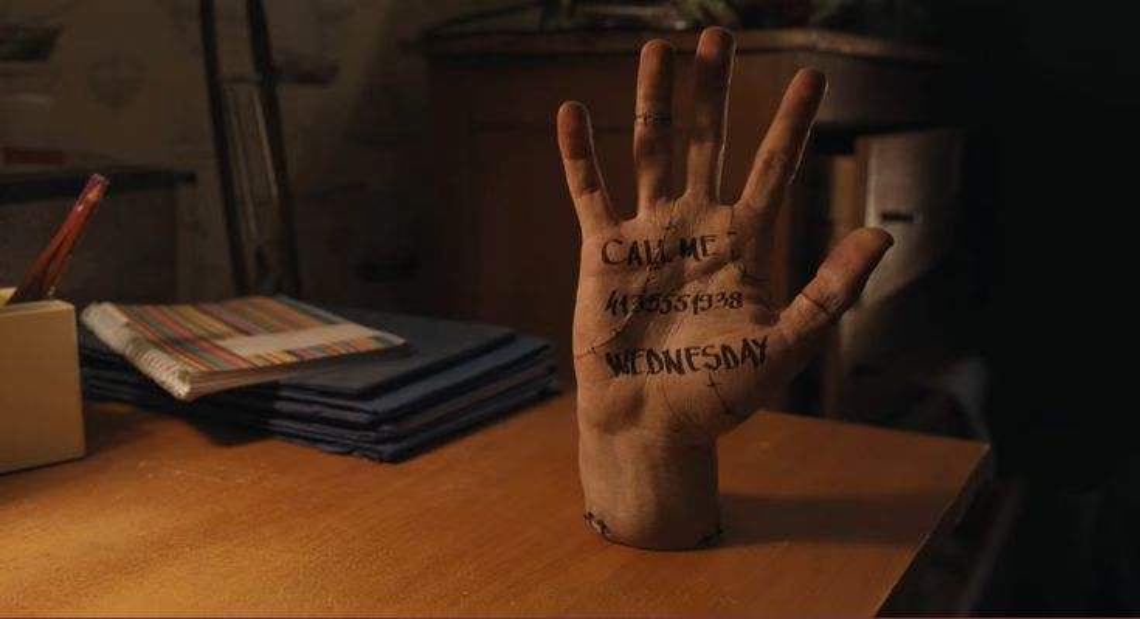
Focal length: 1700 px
From this vantage point, how far off is the notebook?
43.3 in.

Depth estimate for the stack of papers, please.
40.7 in.

depth of pixel x=8, y=194
43.3 in.

Depth comparison between pixel x=8, y=214 and pixel x=283, y=31: which is farther?
Pixel x=283, y=31.

